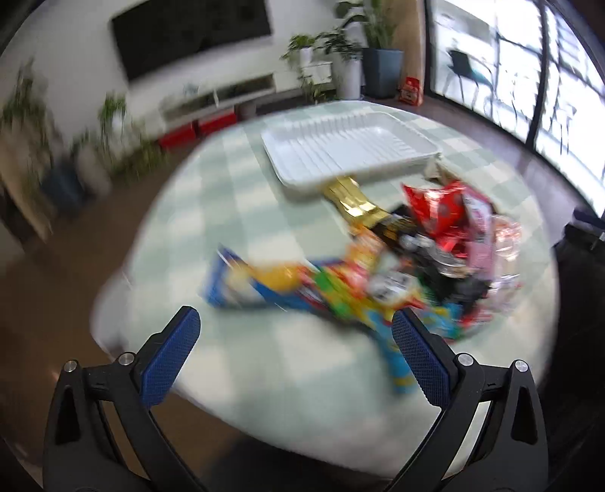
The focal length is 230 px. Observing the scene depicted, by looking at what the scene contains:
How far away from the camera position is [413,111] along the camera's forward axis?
170.6 centimetres

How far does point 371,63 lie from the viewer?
65.19 inches

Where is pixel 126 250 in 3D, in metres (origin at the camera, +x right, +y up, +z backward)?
(-0.956, -0.045, -1.058)

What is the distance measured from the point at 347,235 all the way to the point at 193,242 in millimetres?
189

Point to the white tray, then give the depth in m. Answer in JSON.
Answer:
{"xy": [352, 151], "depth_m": 0.376}

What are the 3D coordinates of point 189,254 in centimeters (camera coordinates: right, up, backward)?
(-13.2, -1.5, -26.7)

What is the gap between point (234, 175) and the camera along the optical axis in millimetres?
366

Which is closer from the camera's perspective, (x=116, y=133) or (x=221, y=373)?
(x=221, y=373)

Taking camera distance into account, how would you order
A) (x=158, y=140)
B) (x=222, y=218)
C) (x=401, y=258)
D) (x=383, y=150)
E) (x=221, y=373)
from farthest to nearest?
1. (x=158, y=140)
2. (x=383, y=150)
3. (x=222, y=218)
4. (x=401, y=258)
5. (x=221, y=373)

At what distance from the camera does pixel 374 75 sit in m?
1.751

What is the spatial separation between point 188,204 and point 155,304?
0.168 meters

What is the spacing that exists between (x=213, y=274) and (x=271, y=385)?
0.387 feet

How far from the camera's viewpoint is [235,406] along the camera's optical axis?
0.158 metres

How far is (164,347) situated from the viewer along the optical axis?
7.0 cm

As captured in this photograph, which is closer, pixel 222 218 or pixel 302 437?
pixel 302 437

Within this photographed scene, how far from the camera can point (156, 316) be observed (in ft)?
0.717

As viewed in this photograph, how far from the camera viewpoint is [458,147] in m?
0.362

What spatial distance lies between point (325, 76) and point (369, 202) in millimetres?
2015
